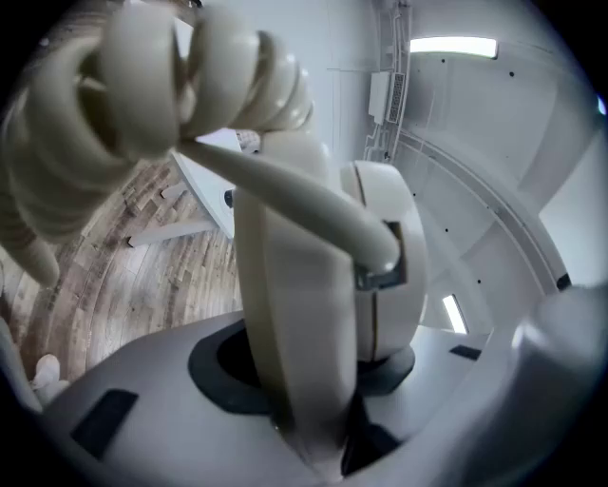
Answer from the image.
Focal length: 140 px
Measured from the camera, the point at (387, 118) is 6 feet away.
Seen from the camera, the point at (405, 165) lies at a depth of 8 feet.
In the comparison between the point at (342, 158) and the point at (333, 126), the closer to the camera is the point at (333, 126).
